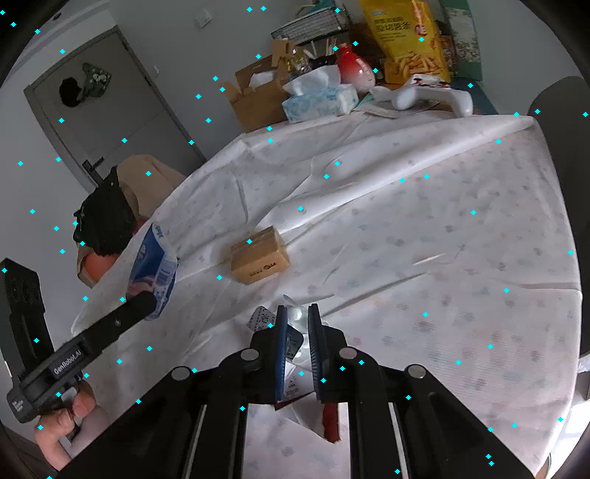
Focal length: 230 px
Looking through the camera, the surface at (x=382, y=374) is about 7.0 centimetres away.
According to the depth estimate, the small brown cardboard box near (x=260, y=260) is 18.2 centimetres from the camera.
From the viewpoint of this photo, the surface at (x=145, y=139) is 119.8 centimetres away.
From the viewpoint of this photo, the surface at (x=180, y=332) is 19.9 centimetres away.
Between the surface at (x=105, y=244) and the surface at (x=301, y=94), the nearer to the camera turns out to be the surface at (x=301, y=94).
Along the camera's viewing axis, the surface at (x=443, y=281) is 13.3 centimetres out.
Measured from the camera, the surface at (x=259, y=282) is 19.9 centimetres away.
